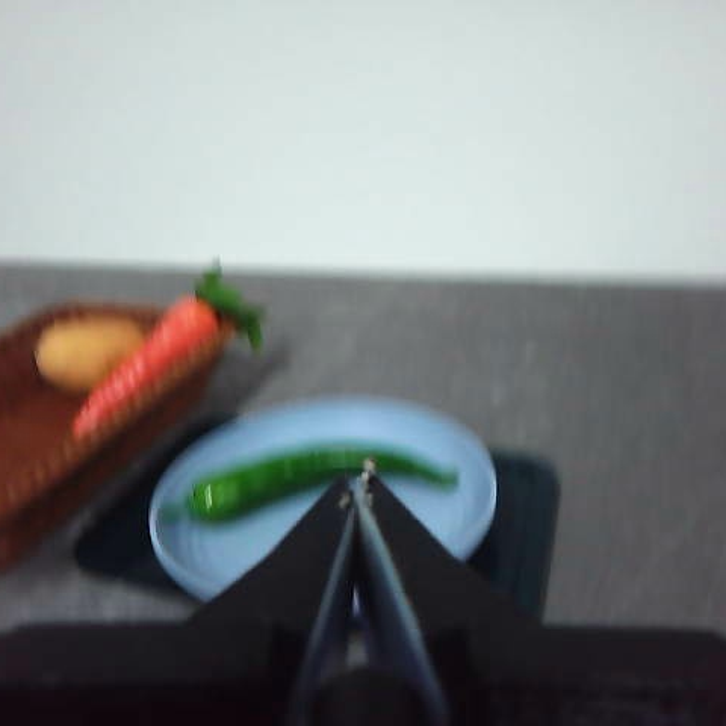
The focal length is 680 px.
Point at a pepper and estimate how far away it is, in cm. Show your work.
Location: (301, 474)
Endpoints: (186, 498), (424, 459)
Size in pixels = √((424 - 186)² + (498 - 459)²) = 241 px
Real size ≈ 14.5 cm
Depth = focal length · real size / size in pixels = 680 · 14.5 / 241 = 40.9 cm
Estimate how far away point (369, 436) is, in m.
0.466
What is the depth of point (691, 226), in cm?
66.3
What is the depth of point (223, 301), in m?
0.546
